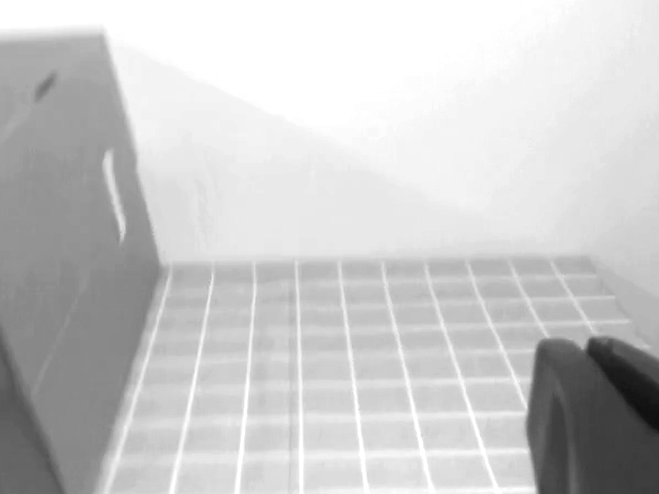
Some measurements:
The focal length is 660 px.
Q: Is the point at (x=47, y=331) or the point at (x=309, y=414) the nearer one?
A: The point at (x=47, y=331).
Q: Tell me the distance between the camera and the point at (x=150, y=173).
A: 0.667 meters.
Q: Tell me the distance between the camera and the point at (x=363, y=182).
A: 0.681 meters.
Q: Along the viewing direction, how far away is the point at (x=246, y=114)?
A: 0.635 meters.
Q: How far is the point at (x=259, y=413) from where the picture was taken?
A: 0.548 meters.
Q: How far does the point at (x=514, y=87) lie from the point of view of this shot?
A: 0.628 meters.
